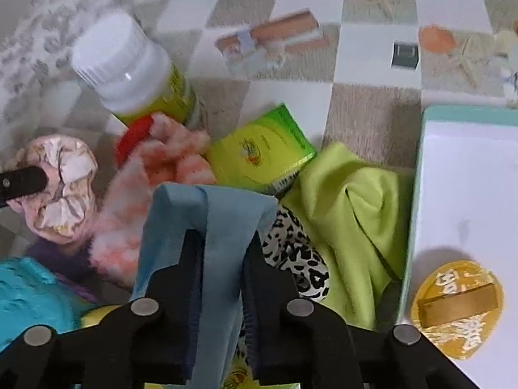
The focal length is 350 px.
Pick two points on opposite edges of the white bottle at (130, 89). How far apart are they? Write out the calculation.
True size ≈ 5.4 cm
Edges: (108, 109), (169, 57)
Apparent size = √((169 − 108)² + (109 − 57)²) = 80 px
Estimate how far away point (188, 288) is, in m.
0.086
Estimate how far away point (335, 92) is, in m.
0.241
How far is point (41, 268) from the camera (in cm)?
17.1
